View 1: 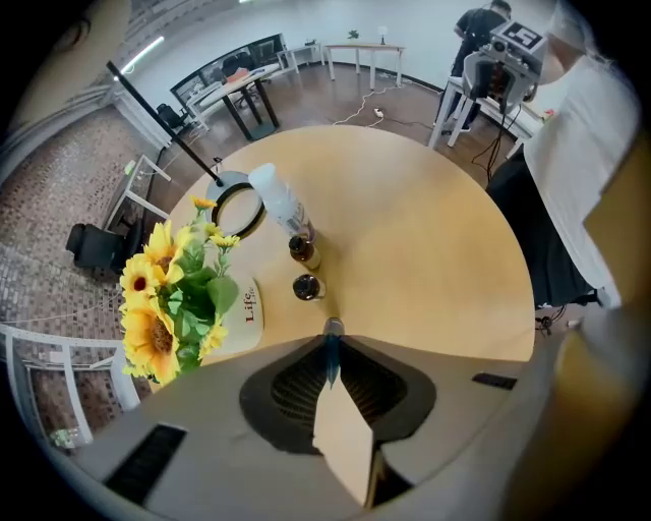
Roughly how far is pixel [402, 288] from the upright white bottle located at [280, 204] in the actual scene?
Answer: ~196 mm
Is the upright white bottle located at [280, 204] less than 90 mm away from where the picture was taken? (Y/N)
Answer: N
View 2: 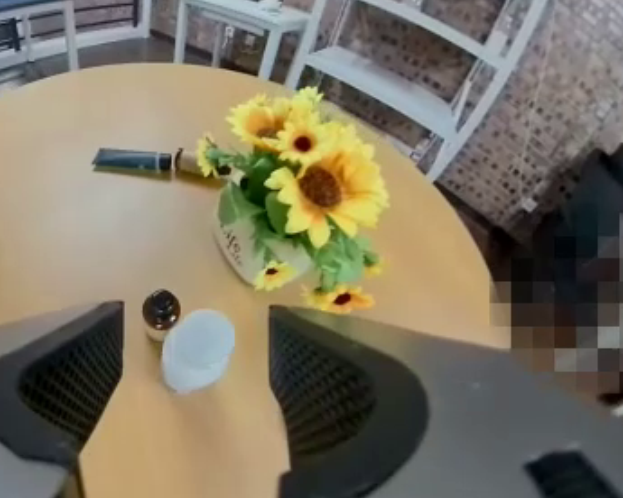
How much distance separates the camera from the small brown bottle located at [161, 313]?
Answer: It's about 183 mm away.
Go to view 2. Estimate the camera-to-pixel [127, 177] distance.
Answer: Roughly 295 mm.
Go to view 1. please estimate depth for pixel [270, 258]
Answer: Estimated at 251 mm.
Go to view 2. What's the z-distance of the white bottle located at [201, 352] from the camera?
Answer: Roughly 129 mm from the viewpoint.
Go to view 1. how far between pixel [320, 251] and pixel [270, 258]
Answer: Around 89 mm, point to point.
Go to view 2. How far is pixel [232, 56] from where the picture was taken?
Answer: Pixel [232, 56] sits about 2092 mm away.
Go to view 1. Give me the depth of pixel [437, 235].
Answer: Approximately 224 mm.
